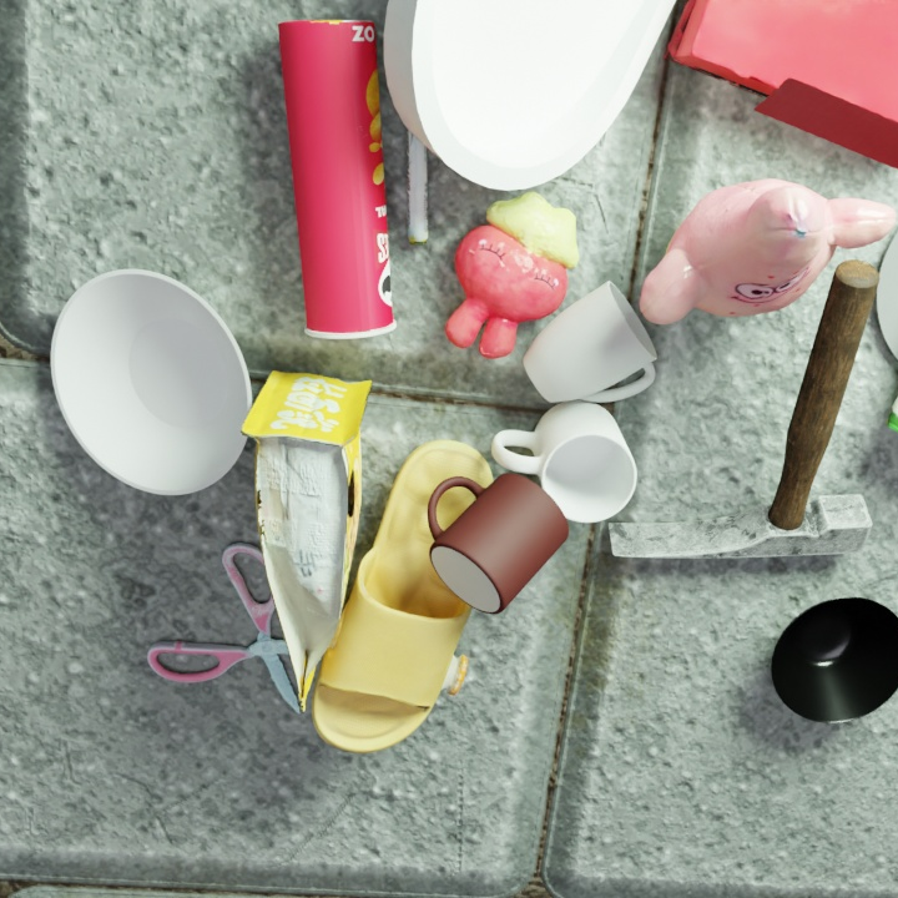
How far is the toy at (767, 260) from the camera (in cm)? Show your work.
Edge pixels: (662, 257), (893, 228)
Real size ≈ 16.3 cm
Size in the image = √((893 − 662)² + (257 − 228)²) = 233 px
Focal length ≈ 1140 px
Distance from the camera = focal length × real size / size in the image = 1140 × 16.3 / 233 = 79.8 cm
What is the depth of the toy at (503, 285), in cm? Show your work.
Edge pixels: (502, 200), (502, 357)
Real size ≈ 12.2 cm
Size in the image = 357 − 200 = 157 px
Distance from the camera = focal length × real size / size in the image = 1140 × 12.2 / 157 = 88.6 cm
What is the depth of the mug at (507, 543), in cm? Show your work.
Edge pixels: (430, 530), (569, 530)
Real size ≈ 10.7 cm
Size in the image = 569 − 430 = 139 px
Distance from the camera = focal length × real size / size in the image = 1140 × 10.7 / 139 = 87.8 cm
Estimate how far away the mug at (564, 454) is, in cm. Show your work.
Edge pixels: (499, 465), (609, 412)
Real size ≈ 9.8 cm
Size in the image = √((609 − 499)² + (465 − 412)²) = 122 px
Distance from the camera = focal length × real size / size in the image = 1140 × 9.8 / 122 = 91.6 cm
